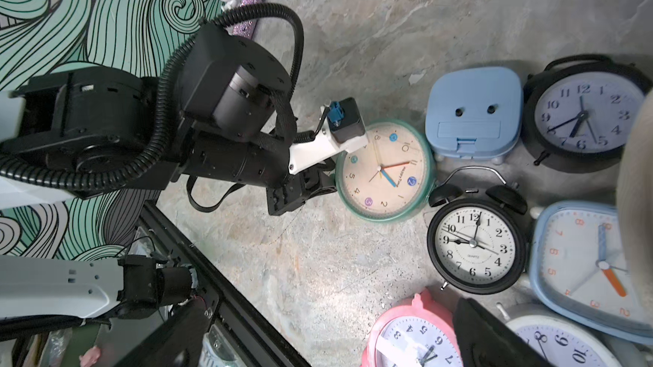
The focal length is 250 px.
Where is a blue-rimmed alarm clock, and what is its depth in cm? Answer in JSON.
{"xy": [477, 97], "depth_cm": 27.2}
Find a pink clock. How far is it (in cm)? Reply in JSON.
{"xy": [412, 364], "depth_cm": 25.1}
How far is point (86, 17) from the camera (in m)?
0.51
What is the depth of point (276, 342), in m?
0.37
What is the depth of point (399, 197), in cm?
30.2
